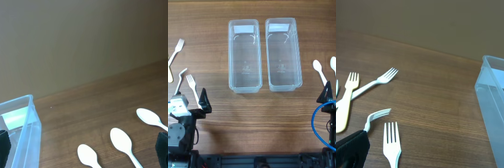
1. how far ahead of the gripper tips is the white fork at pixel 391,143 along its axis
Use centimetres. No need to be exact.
11 cm.
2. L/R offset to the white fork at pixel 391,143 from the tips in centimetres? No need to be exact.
Left: 8 cm.
